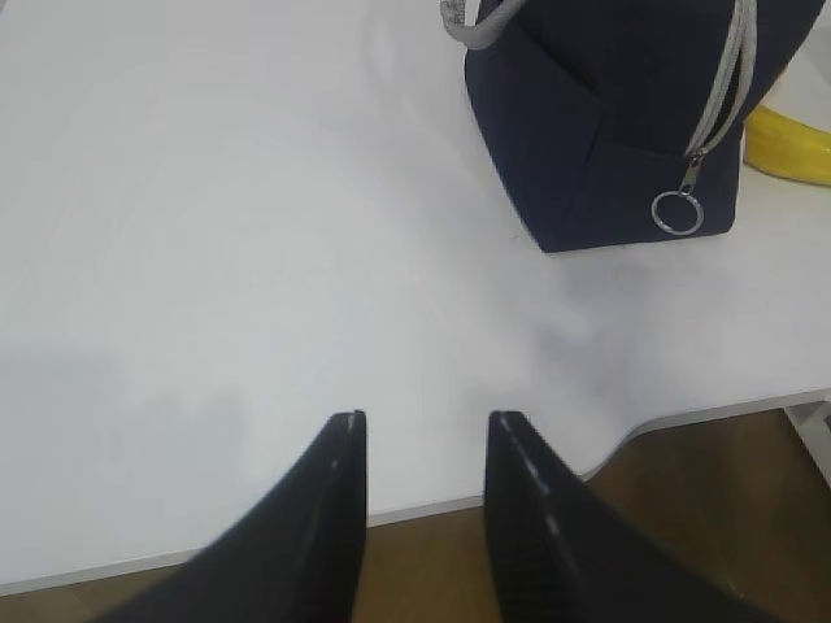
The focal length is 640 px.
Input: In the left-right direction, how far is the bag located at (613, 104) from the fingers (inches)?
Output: I'd say 4.0 in right.
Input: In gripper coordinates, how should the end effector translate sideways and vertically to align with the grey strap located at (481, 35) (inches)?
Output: Shift 1.4 in right and 3.0 in up.
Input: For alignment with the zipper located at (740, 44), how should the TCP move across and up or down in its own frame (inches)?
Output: Shift 6.3 in right and 2.8 in up.
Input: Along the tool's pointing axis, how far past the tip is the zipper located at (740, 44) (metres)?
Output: Around 0.246 m to go.
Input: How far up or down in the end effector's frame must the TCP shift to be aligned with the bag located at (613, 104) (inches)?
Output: It's 1.7 in up.
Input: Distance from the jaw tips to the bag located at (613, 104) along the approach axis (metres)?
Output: The bag located at (613, 104) is 0.256 m ahead.
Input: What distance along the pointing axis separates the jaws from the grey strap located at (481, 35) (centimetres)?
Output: 31.8 cm in the pointing direction.
